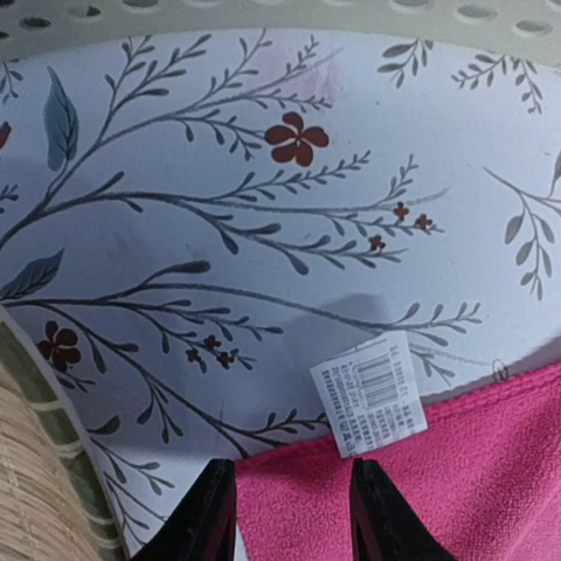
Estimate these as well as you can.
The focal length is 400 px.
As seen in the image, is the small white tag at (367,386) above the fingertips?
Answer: yes
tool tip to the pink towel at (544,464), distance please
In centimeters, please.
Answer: 7.6 cm
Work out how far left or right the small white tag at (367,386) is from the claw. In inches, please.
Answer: 0.8 in to the right
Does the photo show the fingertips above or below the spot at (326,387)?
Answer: below
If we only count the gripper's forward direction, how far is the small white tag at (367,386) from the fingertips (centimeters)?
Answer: 1.8 cm
